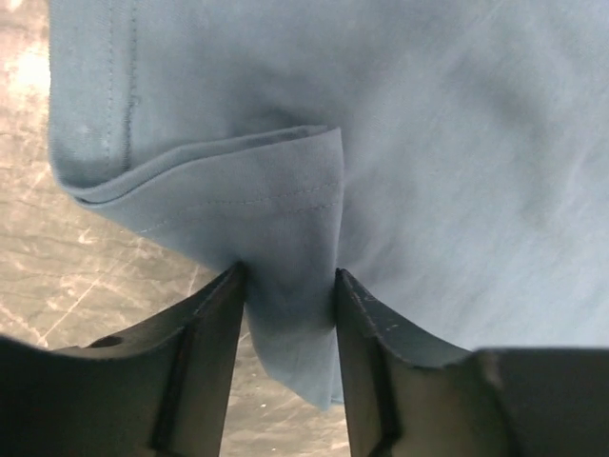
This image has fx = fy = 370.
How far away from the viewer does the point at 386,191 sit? 14.6cm
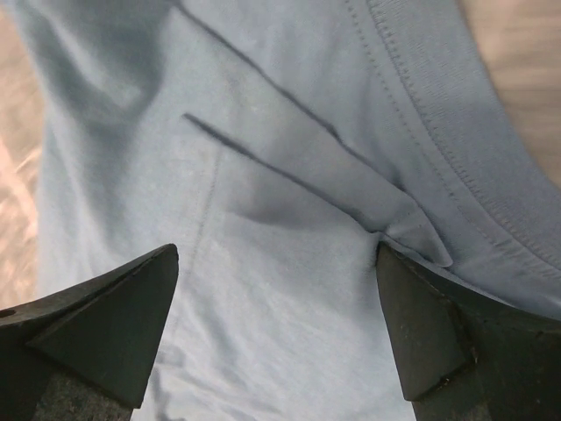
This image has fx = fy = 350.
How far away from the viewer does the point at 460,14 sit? 10.3cm
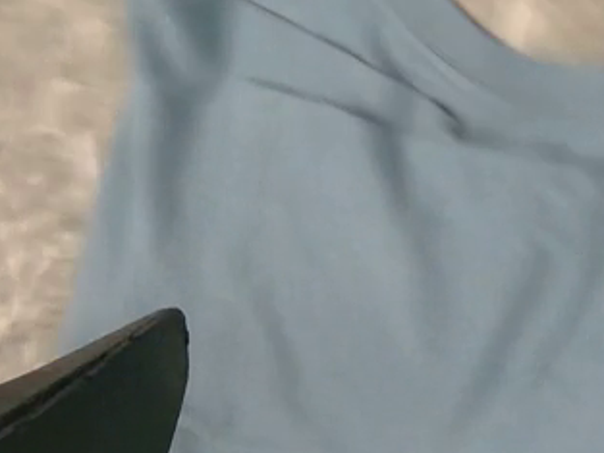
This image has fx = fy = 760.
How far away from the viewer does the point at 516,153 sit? 32.7cm
